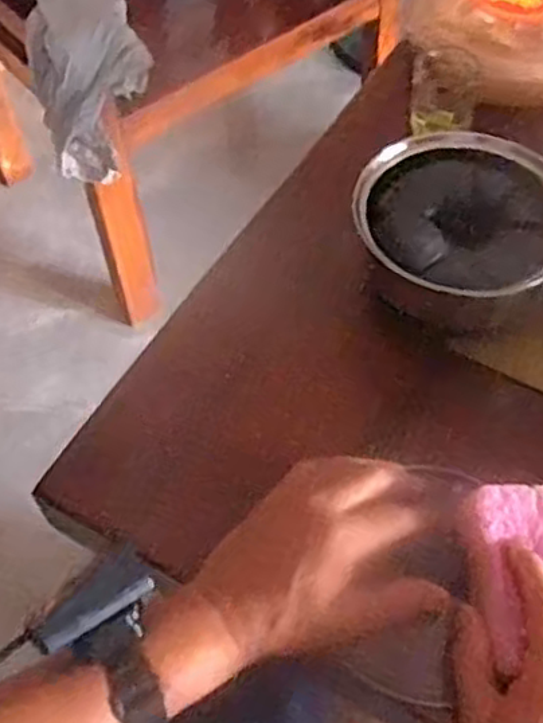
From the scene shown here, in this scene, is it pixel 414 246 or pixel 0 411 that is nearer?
pixel 414 246

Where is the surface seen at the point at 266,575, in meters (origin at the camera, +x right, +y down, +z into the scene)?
(-0.002, 0.126, 0.521)

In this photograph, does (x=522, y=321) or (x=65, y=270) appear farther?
(x=65, y=270)

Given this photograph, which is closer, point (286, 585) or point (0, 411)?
point (286, 585)

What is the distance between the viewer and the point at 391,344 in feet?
2.27

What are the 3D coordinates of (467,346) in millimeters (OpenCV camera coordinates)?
(157, -14, 682)

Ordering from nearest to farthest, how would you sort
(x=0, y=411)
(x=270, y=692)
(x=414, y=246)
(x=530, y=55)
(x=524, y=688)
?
(x=524, y=688) → (x=414, y=246) → (x=270, y=692) → (x=530, y=55) → (x=0, y=411)

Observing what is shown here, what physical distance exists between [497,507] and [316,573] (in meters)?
0.12

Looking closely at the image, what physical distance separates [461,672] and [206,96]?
101.9 centimetres

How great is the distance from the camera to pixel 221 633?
511 mm

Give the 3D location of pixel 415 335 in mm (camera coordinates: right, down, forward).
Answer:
(117, -22, 687)

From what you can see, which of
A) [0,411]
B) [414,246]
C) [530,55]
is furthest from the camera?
[0,411]

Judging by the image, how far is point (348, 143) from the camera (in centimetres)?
76.6

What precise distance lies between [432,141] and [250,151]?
1.37 m

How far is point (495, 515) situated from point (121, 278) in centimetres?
103.2

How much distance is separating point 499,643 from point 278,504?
153mm

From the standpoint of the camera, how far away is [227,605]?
0.52 meters

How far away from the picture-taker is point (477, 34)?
813 millimetres

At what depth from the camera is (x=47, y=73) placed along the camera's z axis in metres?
1.02

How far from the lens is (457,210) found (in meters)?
0.64

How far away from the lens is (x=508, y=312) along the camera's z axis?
0.67 meters

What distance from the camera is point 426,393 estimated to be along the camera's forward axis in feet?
2.26

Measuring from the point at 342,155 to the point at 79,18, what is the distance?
0.45 metres
